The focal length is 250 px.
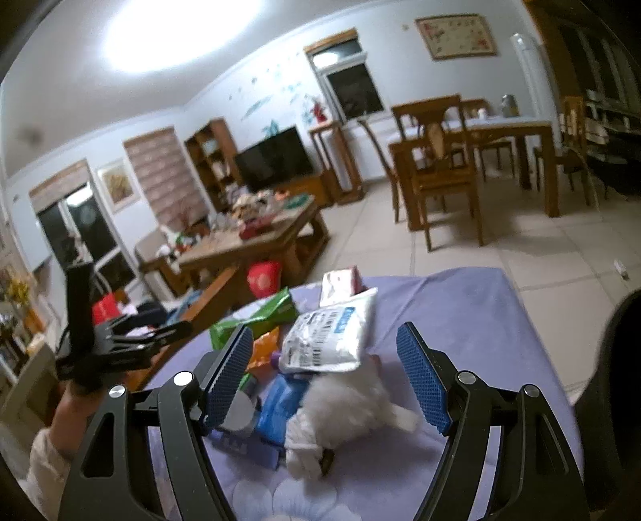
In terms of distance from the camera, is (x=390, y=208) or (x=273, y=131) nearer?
(x=390, y=208)

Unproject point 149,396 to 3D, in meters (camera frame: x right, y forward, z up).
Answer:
(-0.060, 0.061, -0.044)

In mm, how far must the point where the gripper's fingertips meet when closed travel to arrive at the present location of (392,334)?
179

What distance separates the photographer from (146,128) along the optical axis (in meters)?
2.745

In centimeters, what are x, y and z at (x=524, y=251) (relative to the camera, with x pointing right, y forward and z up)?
(129.2, 119.7, 11.0)

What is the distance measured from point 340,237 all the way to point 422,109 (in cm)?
142.5

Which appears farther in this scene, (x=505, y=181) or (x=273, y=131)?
(x=273, y=131)

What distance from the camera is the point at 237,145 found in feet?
11.519

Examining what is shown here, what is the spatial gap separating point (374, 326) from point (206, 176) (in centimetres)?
426.1

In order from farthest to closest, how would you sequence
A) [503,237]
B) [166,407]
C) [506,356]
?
[503,237] > [506,356] > [166,407]

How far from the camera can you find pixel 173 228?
320.0 centimetres

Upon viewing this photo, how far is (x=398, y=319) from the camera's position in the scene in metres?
0.297

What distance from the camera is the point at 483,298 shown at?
0.269 meters

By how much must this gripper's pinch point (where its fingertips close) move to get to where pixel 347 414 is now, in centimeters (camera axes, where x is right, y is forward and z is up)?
(1.8, 4.3, -7.9)

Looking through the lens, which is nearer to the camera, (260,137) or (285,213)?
(285,213)

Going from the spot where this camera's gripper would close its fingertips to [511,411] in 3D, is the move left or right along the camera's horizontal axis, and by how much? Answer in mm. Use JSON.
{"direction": "right", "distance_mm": 57}

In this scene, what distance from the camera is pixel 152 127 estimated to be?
9.303 ft

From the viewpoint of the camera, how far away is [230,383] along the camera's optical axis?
0.082 meters

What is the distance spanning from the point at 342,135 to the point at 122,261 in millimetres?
3307

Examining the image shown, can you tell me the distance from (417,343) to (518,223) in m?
2.037

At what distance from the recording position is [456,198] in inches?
84.52

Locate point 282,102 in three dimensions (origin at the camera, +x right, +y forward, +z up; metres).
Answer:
(-0.573, 2.946, 2.381)

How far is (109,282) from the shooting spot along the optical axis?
2.303m

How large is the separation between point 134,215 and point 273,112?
2476 mm

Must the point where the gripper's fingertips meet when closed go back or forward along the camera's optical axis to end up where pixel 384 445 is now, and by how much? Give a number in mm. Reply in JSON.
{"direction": "forward", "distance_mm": 46}

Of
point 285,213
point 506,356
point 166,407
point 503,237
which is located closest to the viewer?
point 166,407

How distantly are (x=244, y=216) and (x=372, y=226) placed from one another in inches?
47.35
